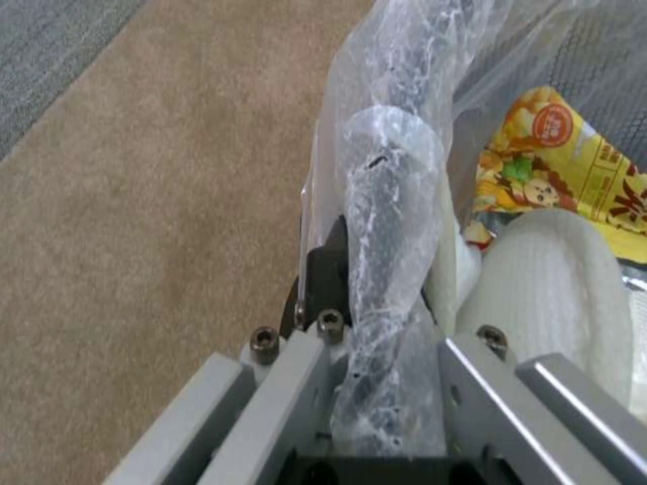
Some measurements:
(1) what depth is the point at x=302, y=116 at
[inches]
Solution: 20.4 in
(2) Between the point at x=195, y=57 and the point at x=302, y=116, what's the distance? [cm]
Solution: 19.1 cm
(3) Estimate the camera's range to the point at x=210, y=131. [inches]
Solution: 18.7 in
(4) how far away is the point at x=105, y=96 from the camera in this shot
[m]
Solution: 0.471 m
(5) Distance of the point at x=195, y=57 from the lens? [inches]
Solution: 20.9 in
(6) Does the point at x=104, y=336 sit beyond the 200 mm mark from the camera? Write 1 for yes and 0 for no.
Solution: 1
